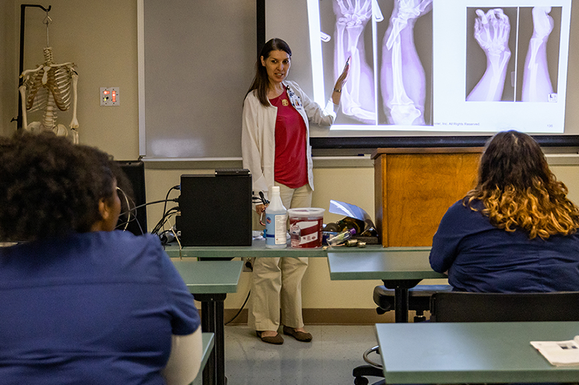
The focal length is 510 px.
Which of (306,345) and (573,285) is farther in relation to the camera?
(306,345)

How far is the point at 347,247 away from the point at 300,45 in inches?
64.7

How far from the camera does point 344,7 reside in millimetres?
3201

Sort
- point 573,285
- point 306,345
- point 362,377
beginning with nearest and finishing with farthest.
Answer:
point 573,285 → point 362,377 → point 306,345

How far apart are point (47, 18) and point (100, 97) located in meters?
0.60

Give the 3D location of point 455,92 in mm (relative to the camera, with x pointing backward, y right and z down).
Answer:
(-3206, 1050, -632)

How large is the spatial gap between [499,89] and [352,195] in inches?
44.9

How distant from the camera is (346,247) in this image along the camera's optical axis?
2.07 meters

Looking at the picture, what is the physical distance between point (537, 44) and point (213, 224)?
2437mm

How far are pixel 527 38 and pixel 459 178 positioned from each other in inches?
65.0

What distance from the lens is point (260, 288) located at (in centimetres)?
308

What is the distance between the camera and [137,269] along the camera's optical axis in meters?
0.83

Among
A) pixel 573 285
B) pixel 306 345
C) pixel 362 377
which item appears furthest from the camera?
pixel 306 345

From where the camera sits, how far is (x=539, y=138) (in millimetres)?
3204

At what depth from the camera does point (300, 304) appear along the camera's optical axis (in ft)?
10.4

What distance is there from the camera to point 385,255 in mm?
1930

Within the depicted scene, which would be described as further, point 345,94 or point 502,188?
point 345,94

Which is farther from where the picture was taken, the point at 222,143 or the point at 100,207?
the point at 222,143

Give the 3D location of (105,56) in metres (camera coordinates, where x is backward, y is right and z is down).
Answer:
(-3.34, -1.21, -0.89)

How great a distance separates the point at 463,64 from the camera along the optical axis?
10.5 feet

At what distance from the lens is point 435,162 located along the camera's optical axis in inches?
81.3

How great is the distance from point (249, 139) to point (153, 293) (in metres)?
2.18

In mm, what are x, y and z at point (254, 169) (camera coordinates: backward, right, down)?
(-2945, -201, -133)
